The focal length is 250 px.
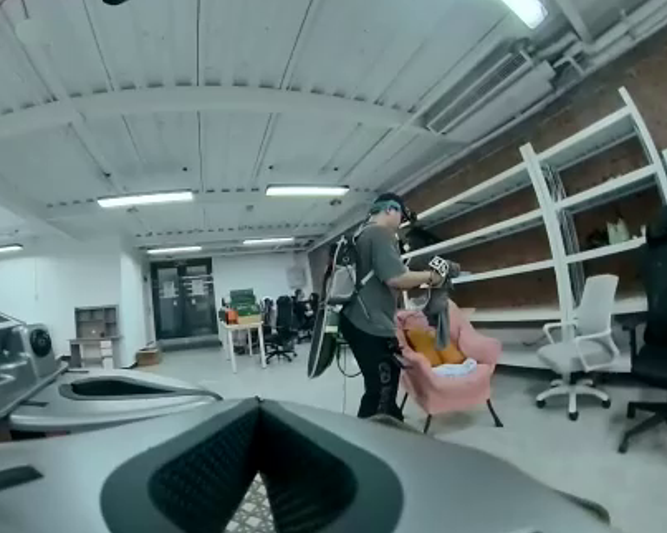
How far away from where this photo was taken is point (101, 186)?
213.2cm

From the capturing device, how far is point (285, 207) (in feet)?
13.88

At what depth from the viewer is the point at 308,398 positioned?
7.157 feet

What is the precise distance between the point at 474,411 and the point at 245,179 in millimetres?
3514

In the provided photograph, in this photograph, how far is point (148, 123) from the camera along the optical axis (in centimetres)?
164.6

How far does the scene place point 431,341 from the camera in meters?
1.77

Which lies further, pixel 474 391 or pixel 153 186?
pixel 153 186

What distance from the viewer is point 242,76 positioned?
5.234 feet

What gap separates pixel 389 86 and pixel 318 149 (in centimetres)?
111.0

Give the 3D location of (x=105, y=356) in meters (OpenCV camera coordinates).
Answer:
(-3.374, 1.418, 2.616)

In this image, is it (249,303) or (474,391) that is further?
(249,303)

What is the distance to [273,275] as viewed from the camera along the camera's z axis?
4838 millimetres

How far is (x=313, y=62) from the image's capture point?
166.4 cm

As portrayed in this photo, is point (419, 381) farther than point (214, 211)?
No

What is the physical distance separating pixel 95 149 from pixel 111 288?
2416 millimetres

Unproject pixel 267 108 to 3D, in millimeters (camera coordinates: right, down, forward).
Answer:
(-495, -1341, 1843)

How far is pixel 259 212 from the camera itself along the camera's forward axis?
13.763 feet

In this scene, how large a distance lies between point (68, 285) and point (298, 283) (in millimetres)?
4232

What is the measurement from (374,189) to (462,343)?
3.26m

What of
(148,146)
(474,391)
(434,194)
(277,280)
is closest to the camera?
(474,391)

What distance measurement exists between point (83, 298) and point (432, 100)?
5.41m

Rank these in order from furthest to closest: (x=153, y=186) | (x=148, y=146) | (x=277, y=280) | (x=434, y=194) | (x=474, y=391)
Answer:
(x=277, y=280) → (x=434, y=194) → (x=153, y=186) → (x=148, y=146) → (x=474, y=391)

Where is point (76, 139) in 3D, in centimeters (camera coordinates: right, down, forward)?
(-227.5, -124.0, 137.3)
